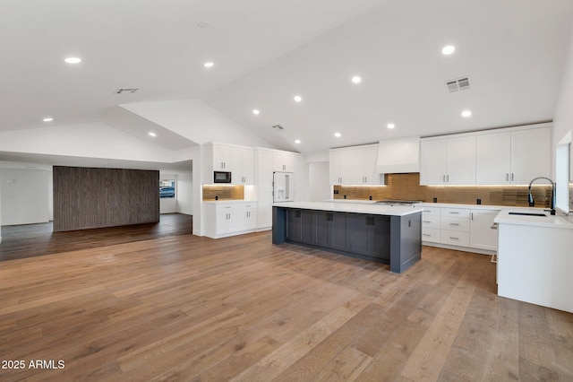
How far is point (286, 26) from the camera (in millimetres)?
3270

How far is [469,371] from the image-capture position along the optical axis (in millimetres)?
1852

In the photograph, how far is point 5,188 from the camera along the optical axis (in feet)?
29.5

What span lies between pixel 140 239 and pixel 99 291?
350 centimetres

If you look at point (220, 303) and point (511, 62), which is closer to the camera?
point (220, 303)

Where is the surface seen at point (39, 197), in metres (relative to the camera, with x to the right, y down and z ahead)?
(-8.91, 0.24, 9.67)

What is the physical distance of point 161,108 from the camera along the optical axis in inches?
243

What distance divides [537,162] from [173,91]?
673 cm

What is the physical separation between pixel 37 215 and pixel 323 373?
39.6 ft

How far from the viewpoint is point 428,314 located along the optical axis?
2.69m

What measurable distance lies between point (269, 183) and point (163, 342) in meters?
5.97

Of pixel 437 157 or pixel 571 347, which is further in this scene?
pixel 437 157

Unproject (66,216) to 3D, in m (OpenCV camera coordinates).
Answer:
(-6.84, 0.79, 8.33)

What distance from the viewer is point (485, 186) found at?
5543 millimetres

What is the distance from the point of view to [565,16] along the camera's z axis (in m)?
2.81

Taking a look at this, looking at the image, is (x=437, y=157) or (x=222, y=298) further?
(x=437, y=157)

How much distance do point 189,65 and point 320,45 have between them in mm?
1948

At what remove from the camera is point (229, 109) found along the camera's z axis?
7051 millimetres

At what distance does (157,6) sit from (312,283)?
3.35 m

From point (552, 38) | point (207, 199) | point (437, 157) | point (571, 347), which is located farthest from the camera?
point (207, 199)

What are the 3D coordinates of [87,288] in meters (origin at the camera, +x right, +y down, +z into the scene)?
(-2.56, 1.25, 3.44)

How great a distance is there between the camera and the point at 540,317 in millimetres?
2631

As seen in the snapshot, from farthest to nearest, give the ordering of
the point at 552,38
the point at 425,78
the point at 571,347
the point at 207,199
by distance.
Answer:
the point at 207,199
the point at 425,78
the point at 552,38
the point at 571,347
